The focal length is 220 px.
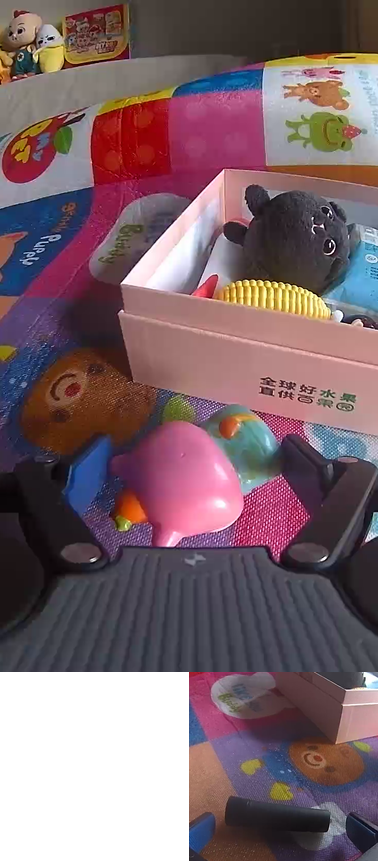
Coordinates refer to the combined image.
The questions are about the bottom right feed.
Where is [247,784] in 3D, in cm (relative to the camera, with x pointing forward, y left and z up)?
(19.9, 3.3, -1.6)

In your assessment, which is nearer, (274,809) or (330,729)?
(274,809)

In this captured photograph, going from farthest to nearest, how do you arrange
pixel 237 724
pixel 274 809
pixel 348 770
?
1. pixel 237 724
2. pixel 348 770
3. pixel 274 809

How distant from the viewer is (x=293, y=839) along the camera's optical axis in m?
0.156

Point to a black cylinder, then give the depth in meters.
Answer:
(277, 818), 0.149 meters

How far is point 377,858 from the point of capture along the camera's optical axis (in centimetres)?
6.9

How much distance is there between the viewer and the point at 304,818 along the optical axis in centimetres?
15.2

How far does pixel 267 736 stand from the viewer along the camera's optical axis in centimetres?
26.4

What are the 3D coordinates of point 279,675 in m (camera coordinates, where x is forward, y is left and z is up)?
(0.361, 0.006, 0.158)

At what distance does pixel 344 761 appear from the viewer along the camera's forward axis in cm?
23.2

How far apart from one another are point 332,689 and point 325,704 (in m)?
0.023

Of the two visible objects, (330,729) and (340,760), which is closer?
(340,760)

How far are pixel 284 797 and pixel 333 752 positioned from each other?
0.290 ft

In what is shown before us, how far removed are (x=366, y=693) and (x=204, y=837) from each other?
0.216 metres

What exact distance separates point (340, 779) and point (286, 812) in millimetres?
81

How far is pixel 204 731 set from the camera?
0.886ft

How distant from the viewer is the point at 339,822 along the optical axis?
170 mm

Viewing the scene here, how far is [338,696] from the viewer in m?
0.227
